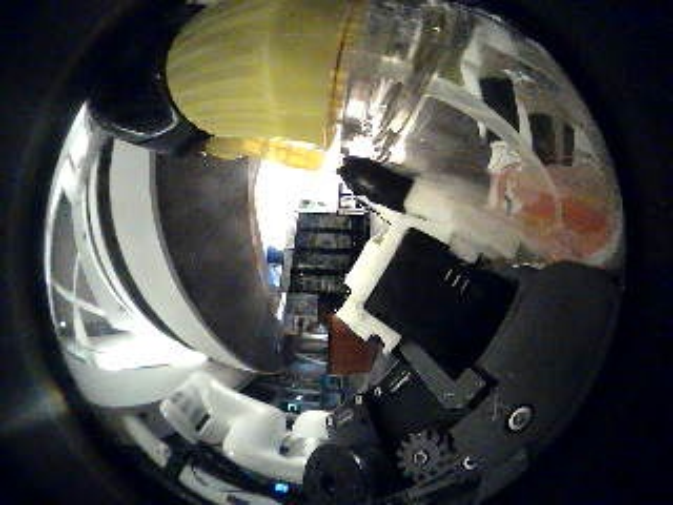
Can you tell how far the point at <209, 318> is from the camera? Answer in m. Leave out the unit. 1.616
